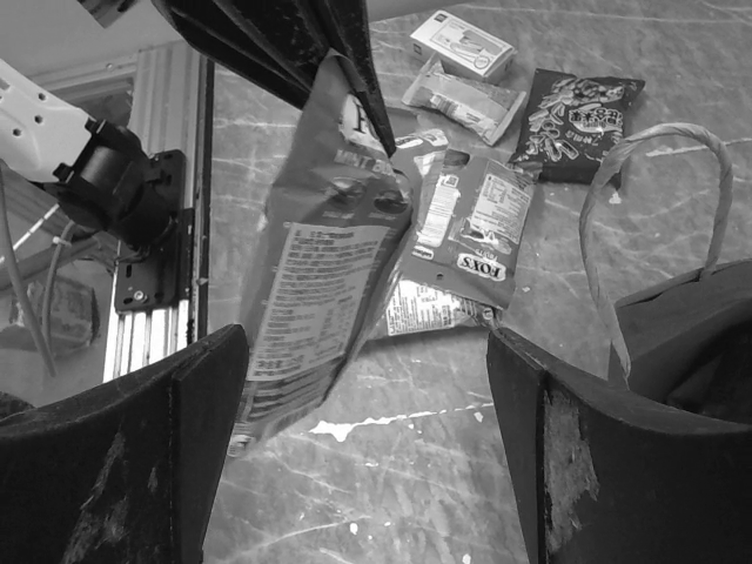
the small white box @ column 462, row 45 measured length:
0.118 meters
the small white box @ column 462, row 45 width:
0.063 meters
